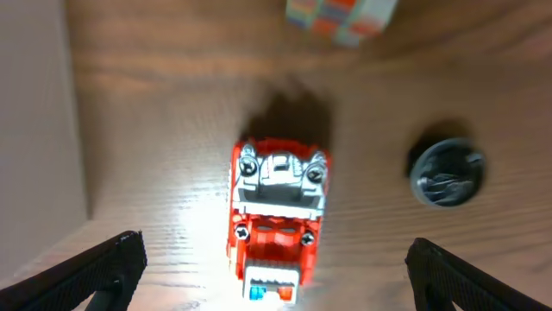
The truck near 276,217 lies at roughly sixteen centimetres from the camera.
The multicoloured cube near 344,16 lies at roughly fifteen centimetres from the camera.
The spot at 523,73 lies at roughly twenty centimetres from the camera.
The spot at 511,241 lies at roughly twenty-three centimetres from the camera.
The spot at 402,283 lies at roughly twenty-four centimetres from the camera.
The spot at 354,254 lies at roughly twenty-four centimetres from the camera.
The estimated distance from the truck near 276,217 to the spot at 523,73 is twenty-one centimetres.
Between the spot at 257,59 and the spot at 497,283, the object deeper in the scene is the spot at 257,59.
